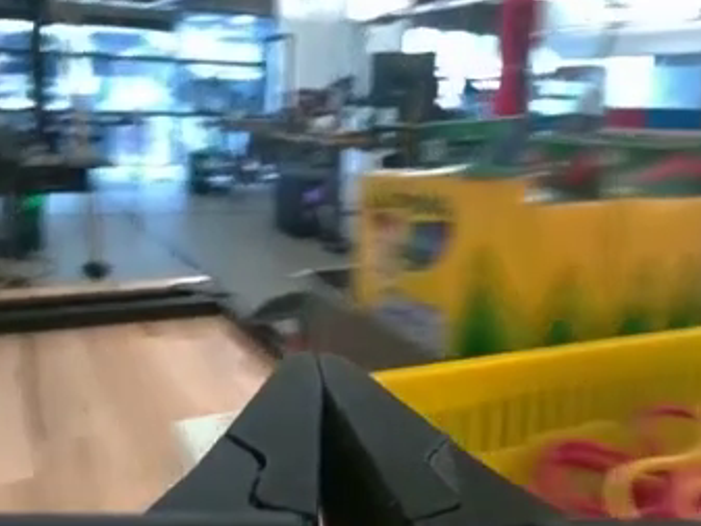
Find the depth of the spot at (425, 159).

Approximately 24.4 centimeters.

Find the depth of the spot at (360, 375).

Approximately 9.4 centimeters.

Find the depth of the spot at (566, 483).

Approximately 20.3 centimeters.

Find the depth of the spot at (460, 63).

Approximately 536.5 centimeters.

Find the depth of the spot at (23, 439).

Approximately 47.7 centimeters.

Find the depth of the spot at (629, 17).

Approximately 492.2 centimeters.

